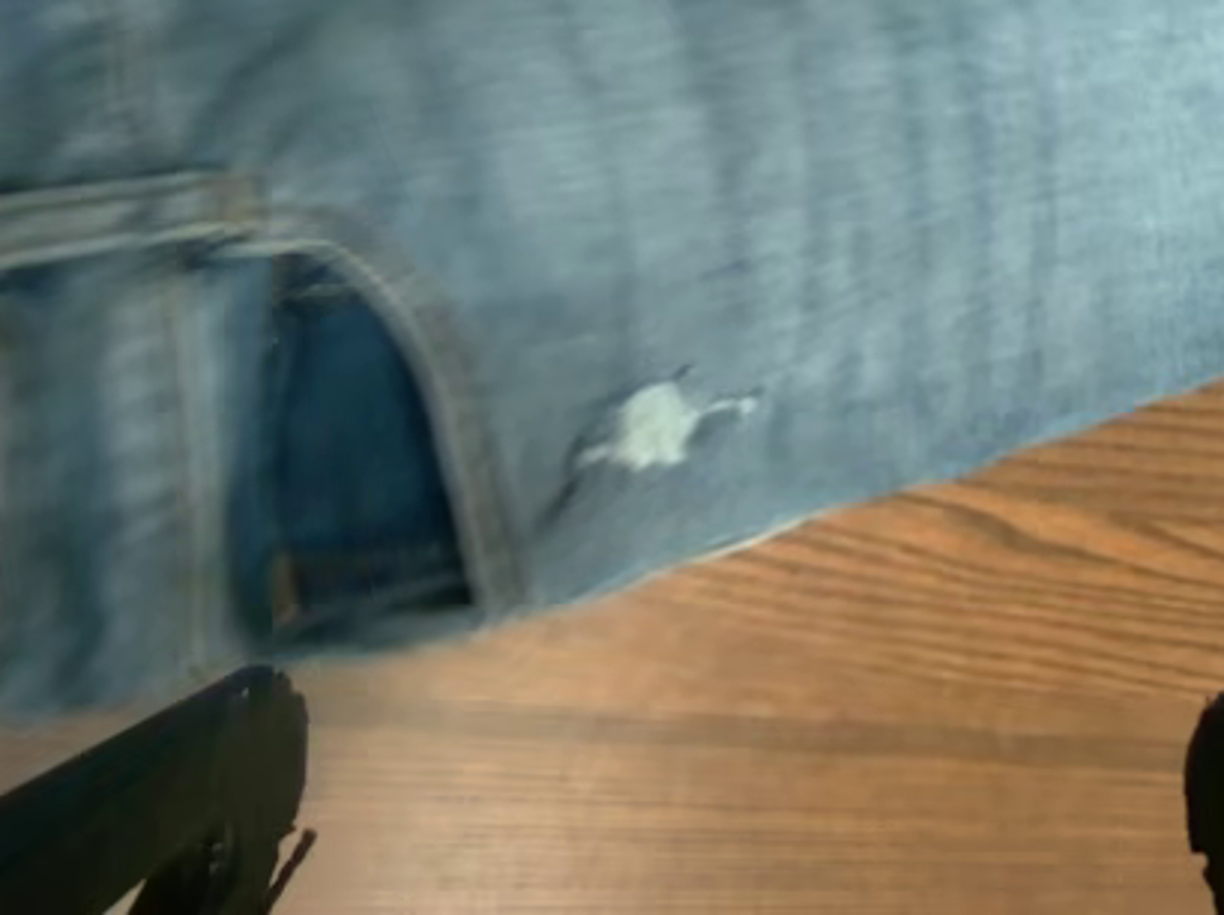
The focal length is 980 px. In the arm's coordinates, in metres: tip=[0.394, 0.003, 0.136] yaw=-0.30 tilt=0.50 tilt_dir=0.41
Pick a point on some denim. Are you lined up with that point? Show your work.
Denim: pixel (534, 207)
Spot straight below the gripper: (517, 443)
Error right in the picture ≈ 0.004 m
Error up in the picture ≈ 0.054 m
Picture right, in the arm's axes = (cos(yaw), sin(yaw)) = (cos(-0.30), sin(-0.30)) = (0.955, -0.296)
Picture up, in the arm's axes = (-sin(yaw), cos(yaw)) = (0.296, 0.955)
Move = error right * picture right + error up * picture up = 0.004 * (0.955, -0.296) + 0.054 * (0.296, 0.955) = (0.020, 0.050) m
Goal = tip + move = (0.394, 0.003) + (0.020, 0.050) = (0.414, 0.053) m
Length of the move = sqrt(0.020^2 + 0.050^2) = 0.054 m
Lined up (within 0.02 m)? 0.054 >= 0.02, so no
